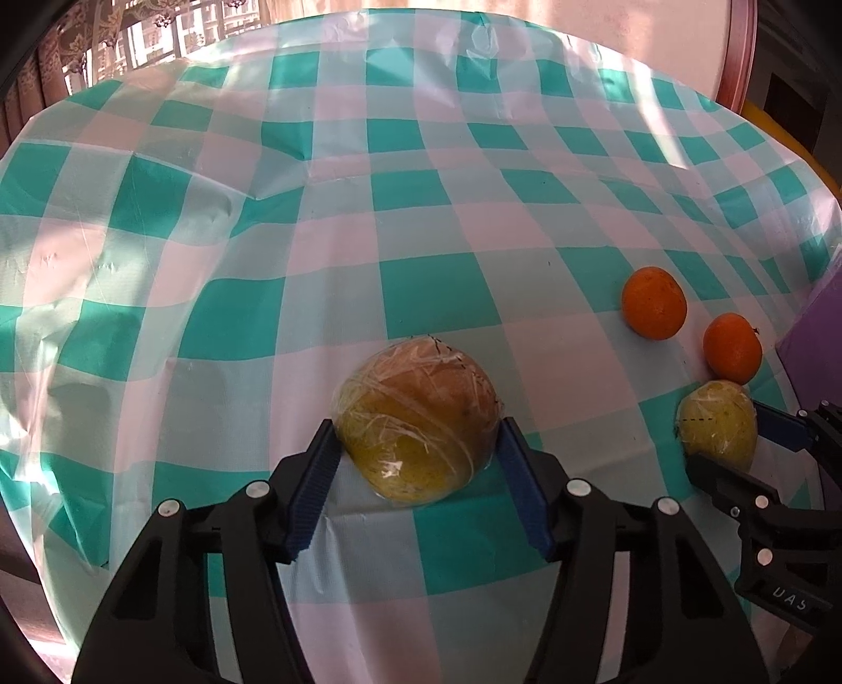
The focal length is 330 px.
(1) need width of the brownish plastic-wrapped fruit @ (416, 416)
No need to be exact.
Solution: About 5 centimetres.
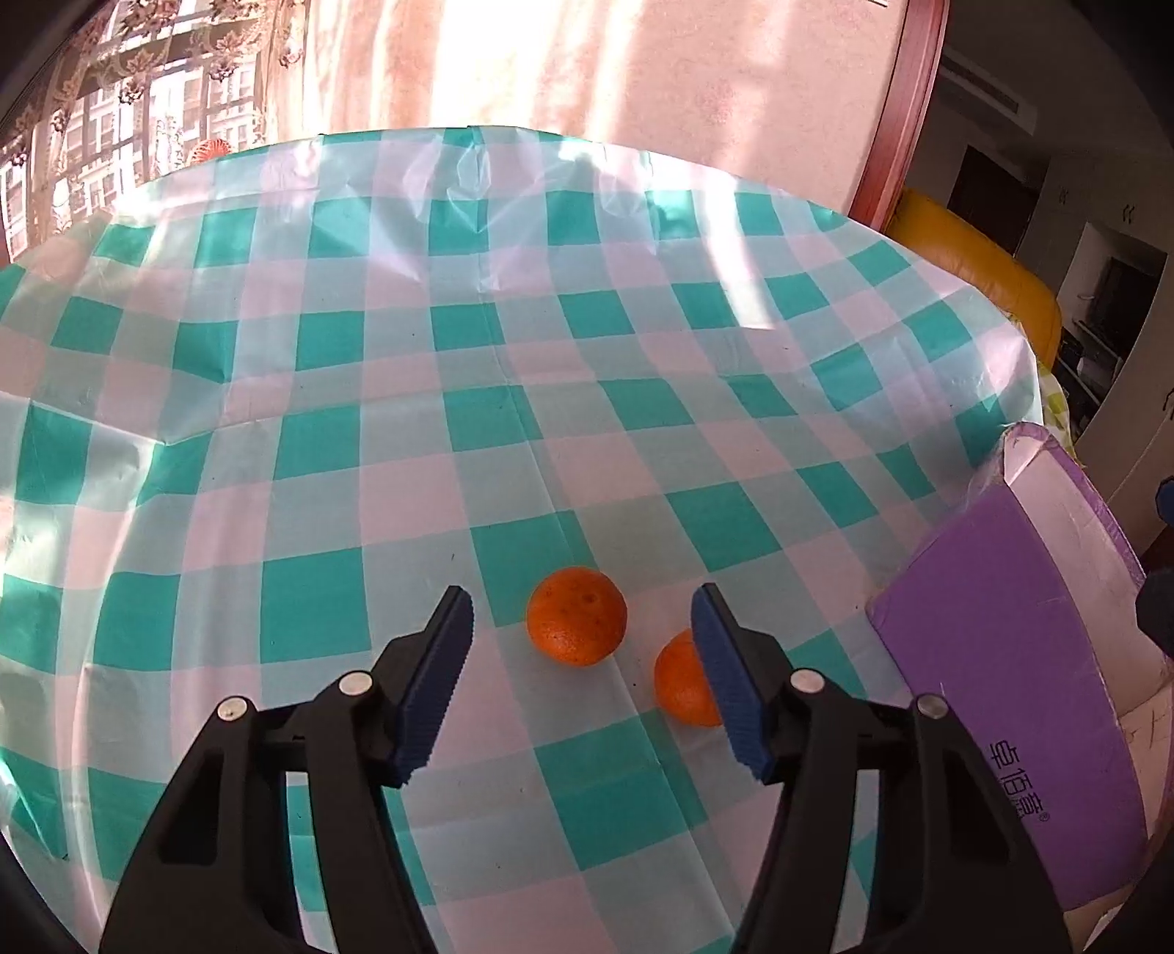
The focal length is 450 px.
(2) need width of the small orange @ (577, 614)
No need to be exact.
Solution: About 4 centimetres.
